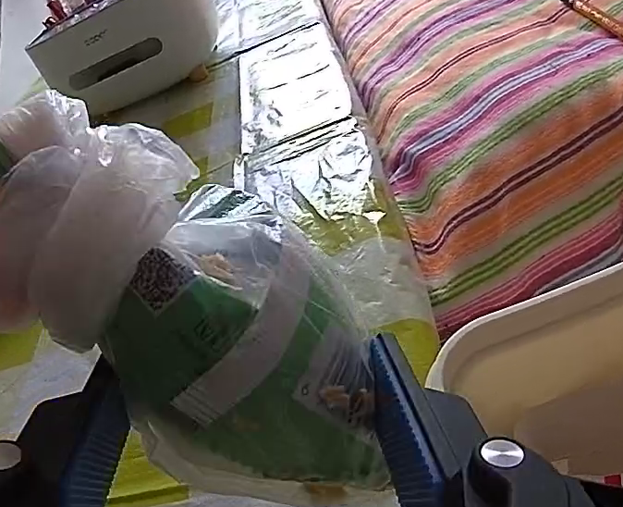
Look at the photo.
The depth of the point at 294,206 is 32.7 centimeters.
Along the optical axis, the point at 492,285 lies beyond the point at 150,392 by 18.6 centimeters.
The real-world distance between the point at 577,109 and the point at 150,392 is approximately 28.2 centimeters.
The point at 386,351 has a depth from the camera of 11.2 centimeters.
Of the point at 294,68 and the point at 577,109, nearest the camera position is the point at 577,109.
